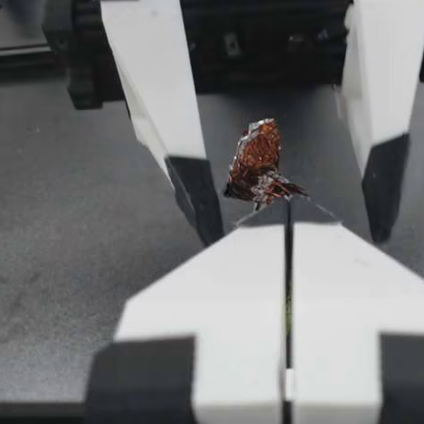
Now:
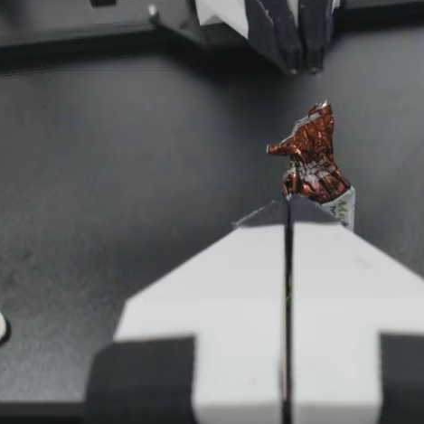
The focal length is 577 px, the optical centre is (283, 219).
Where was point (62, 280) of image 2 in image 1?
[71, 305]
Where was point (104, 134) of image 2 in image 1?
[114, 148]
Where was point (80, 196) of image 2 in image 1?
[89, 215]
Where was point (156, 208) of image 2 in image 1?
[168, 228]
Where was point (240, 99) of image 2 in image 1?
[255, 113]
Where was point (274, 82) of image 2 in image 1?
[289, 95]
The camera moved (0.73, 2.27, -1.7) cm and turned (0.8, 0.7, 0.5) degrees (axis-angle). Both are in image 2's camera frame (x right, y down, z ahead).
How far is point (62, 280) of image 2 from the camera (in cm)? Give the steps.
Match in image 1: (71, 305)
Lens distortion: small
Corrected for the turn = (71, 305) rotated by (-0.8, -0.7, -0.5) degrees = (63, 316)
Shift in y = 316 - 280 = 36 px
Pixels from centre = 316 - 219 = 97 px
Depth = (focal length * move down - pixels from centre * move ahead) / shift = (577 * 2.27 - 97 * (-1.7)) / 36 = (1309.79 - (-164.9)) / 36 = 1474.69 / 36 = 41.0 cm
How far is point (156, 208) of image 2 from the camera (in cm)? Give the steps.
Match in image 1: (168, 228)
Lens distortion: small
Corrected for the turn = (168, 228) rotated by (-0.8, -0.7, -0.5) degrees = (161, 237)
Shift in y = 237 - 208 = 29 px
Pixels from centre = 237 - 219 = 18 px
Depth = (focal length * move down - pixels from centre * move ahead) / shift = (577 * 2.27 - 18 * (-1.7)) / 29 = (1309.79 - (-30.6)) / 29 = 1340.39 / 29 = 46.2 cm
